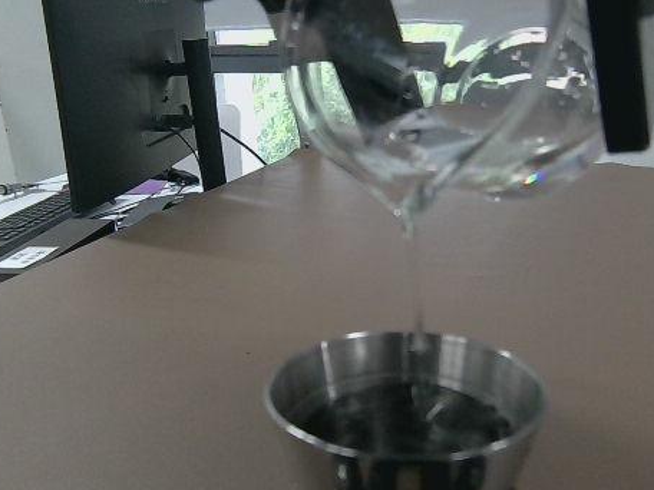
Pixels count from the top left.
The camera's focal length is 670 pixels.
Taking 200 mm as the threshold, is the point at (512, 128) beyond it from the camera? no
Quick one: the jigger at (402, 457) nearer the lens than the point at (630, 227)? yes
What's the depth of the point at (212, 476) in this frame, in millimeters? around 421 mm
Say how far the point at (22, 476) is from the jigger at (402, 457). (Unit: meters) around 0.412 m
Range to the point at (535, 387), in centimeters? around 11.1 cm
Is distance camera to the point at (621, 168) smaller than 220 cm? yes
